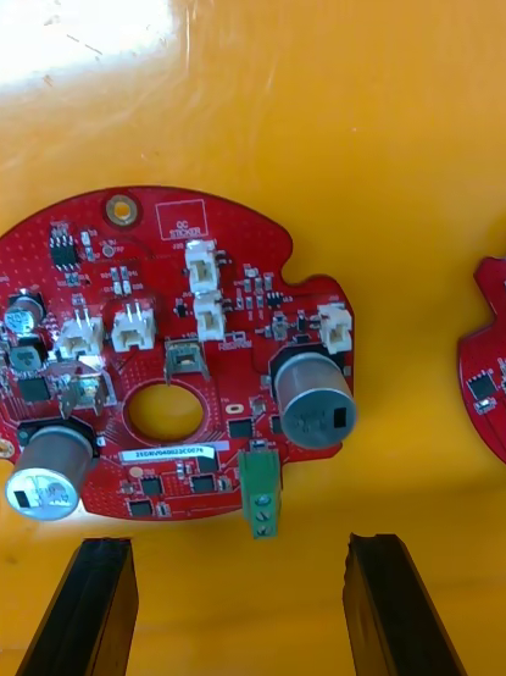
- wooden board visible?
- no
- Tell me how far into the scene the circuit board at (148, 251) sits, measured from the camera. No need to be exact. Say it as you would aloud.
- ninety-six millimetres
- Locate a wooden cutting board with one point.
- not in the image
